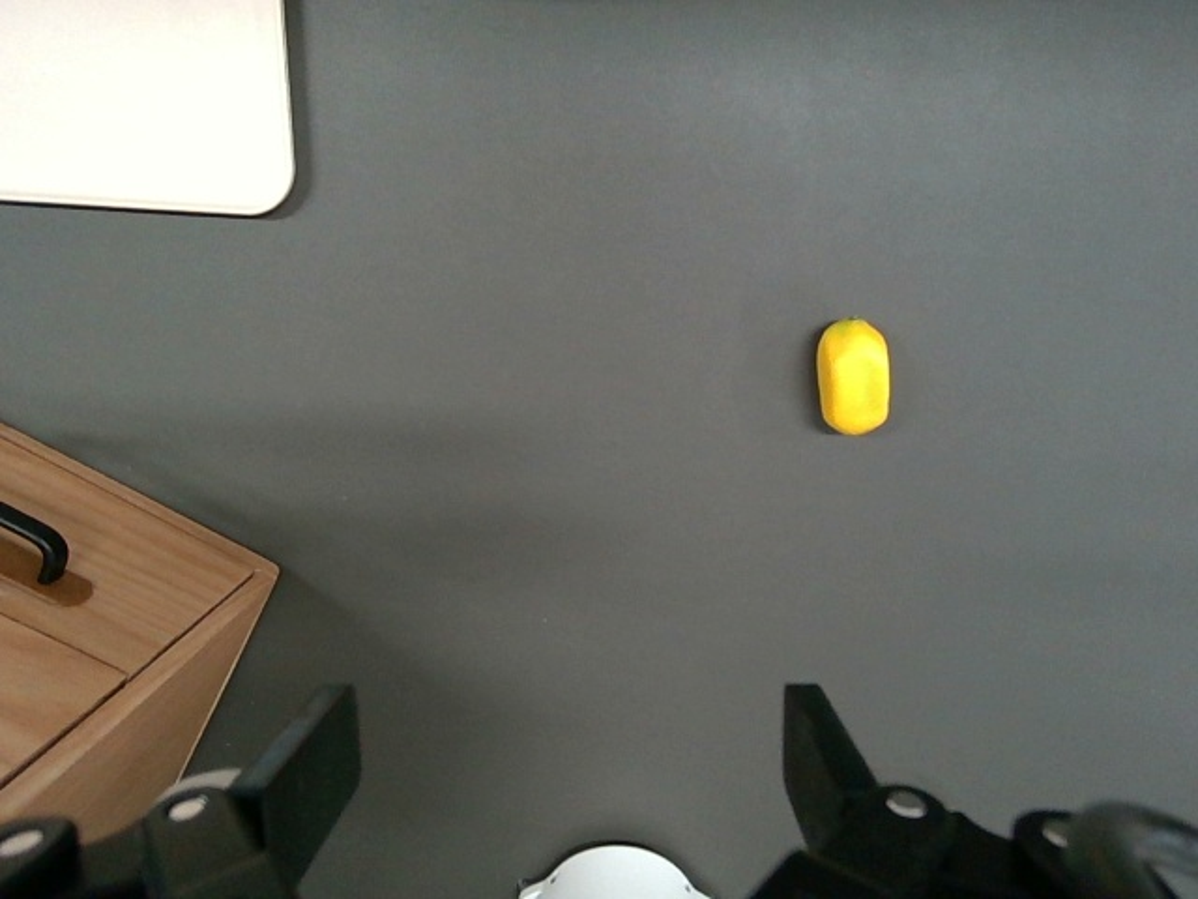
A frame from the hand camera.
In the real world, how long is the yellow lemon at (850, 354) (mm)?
78 millimeters
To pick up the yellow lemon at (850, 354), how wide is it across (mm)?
45 millimeters
